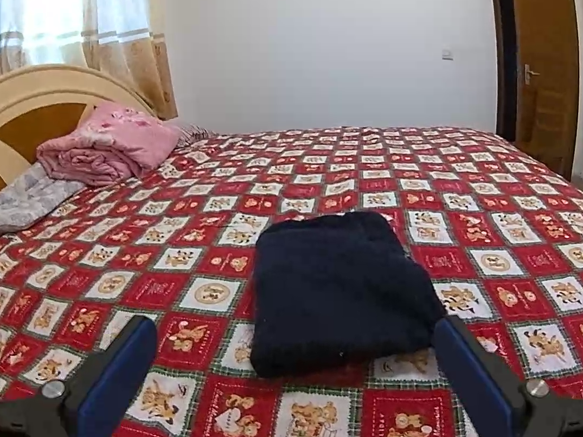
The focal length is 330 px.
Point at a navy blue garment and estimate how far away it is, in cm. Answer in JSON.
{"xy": [336, 287], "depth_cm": 37.7}
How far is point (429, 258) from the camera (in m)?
0.503
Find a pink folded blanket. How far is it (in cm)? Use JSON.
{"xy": [108, 146], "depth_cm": 105.3}
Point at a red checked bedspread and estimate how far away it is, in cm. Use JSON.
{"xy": [412, 428], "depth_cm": 26.3}
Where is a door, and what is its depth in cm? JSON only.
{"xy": [542, 59], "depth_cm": 174.8}
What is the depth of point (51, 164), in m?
1.035
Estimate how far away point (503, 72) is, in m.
2.031
